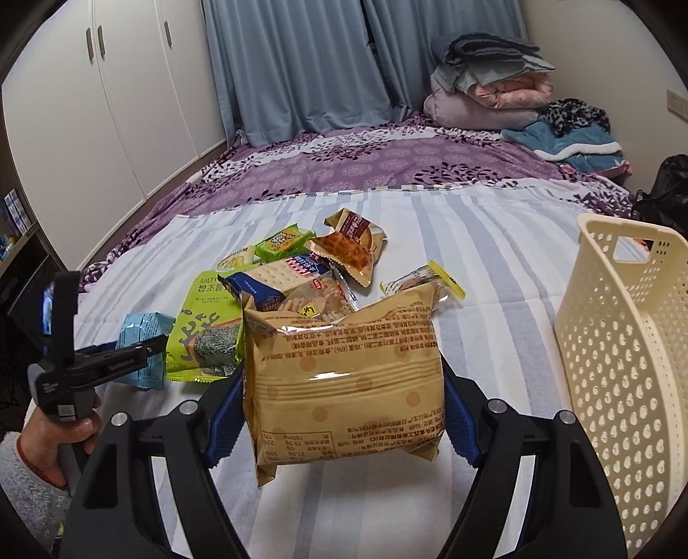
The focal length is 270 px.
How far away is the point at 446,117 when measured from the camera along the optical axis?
40.08 inches

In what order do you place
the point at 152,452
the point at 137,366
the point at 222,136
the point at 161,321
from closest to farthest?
the point at 152,452
the point at 137,366
the point at 161,321
the point at 222,136

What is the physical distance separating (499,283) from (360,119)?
1.33 metres

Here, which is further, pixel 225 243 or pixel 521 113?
pixel 521 113

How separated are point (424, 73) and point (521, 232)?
1.39 m

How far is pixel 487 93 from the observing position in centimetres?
82.6

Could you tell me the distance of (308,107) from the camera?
48.03 inches

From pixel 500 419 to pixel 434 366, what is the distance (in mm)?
31

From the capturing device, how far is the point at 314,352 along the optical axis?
0.09 meters

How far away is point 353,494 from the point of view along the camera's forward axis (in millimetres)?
133

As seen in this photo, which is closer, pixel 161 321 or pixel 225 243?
pixel 161 321

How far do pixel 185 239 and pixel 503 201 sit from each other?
25.80 inches

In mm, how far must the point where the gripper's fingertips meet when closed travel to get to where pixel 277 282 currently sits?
135

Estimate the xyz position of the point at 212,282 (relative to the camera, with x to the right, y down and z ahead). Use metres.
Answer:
(-0.147, -0.001, 0.273)

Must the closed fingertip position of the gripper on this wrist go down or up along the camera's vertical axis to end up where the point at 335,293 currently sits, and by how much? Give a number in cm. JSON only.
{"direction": "up", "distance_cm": 2.8}

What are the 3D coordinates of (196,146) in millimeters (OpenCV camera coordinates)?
(-741, -692, 1060)

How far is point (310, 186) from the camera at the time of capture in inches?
28.56

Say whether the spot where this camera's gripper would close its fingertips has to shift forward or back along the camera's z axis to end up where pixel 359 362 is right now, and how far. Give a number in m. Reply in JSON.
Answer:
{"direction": "back", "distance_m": 0.041}

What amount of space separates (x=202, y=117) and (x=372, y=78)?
0.91 m

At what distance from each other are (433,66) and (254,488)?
1.77 m

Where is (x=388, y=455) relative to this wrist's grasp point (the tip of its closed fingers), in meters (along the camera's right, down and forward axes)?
(0.029, 0.079, 0.020)

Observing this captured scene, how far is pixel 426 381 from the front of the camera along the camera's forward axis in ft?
0.28

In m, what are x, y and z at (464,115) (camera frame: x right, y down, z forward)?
(0.568, -0.789, 0.965)

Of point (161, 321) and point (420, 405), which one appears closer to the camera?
point (420, 405)

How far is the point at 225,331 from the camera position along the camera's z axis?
222 mm

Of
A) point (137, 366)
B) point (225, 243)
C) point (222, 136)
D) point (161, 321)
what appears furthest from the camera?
point (222, 136)

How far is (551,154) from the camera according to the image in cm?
71.2
